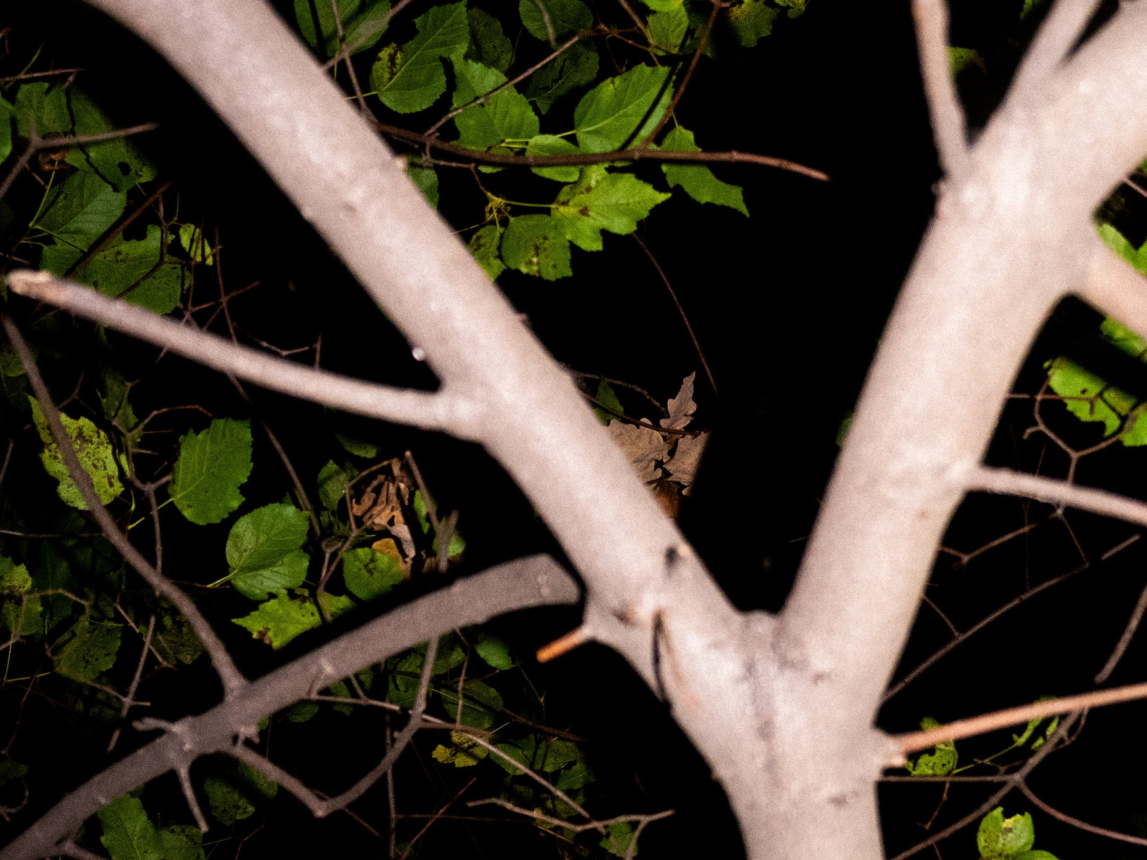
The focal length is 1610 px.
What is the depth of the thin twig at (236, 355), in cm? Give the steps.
Edge pixels: (10, 286), (475, 426)
Actual span ≈ 24.1 cm
Span in pixels = √((475 - 10)² + (426 - 286)²) = 486 px
Depth = focal length · actual span / span in pixels = 1610 · 24.1 / 486 = 79.8 cm
